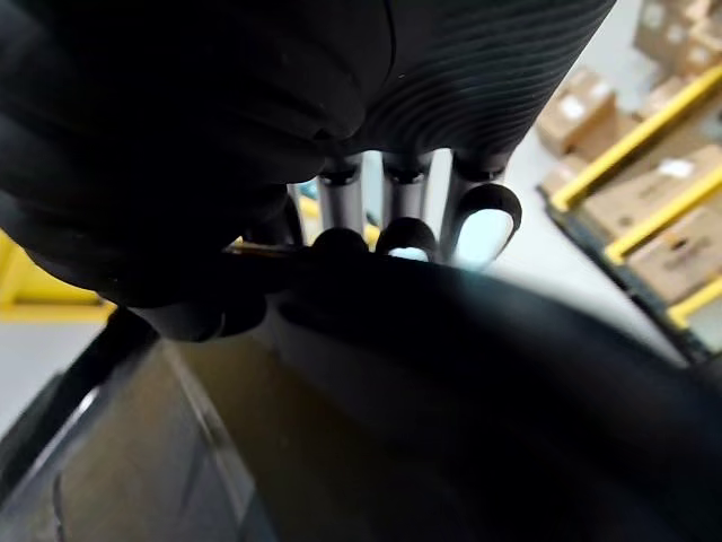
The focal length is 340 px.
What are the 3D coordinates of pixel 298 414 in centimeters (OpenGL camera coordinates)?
(-1.2, -2.8, -7.4)

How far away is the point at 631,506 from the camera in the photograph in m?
0.052

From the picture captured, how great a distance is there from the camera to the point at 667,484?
0.052m

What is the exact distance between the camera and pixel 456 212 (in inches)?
4.47

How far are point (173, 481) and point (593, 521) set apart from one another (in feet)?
0.288

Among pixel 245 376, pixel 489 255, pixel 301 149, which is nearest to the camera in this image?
pixel 301 149

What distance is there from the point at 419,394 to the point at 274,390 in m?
0.033

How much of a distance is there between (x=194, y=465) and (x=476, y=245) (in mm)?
106

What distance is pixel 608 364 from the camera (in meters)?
0.064

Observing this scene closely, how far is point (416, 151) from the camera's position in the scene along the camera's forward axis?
0.088m

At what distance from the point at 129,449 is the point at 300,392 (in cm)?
5.6

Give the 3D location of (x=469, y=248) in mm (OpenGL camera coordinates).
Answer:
(40, 12, -118)

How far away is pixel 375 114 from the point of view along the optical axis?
7.2 cm

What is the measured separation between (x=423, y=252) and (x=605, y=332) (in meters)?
0.064

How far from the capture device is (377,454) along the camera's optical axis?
6.5 cm

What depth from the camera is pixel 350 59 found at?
0.052 metres

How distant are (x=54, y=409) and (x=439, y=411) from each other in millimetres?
170

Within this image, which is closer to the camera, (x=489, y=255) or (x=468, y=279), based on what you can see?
(x=468, y=279)

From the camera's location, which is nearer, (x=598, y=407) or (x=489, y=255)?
(x=598, y=407)

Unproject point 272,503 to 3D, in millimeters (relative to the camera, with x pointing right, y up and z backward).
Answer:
(-18, -47, -74)

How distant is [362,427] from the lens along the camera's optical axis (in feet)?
0.223

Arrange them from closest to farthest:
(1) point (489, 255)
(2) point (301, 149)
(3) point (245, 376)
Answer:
(2) point (301, 149) → (3) point (245, 376) → (1) point (489, 255)

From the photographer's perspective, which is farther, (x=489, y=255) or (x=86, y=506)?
(x=489, y=255)
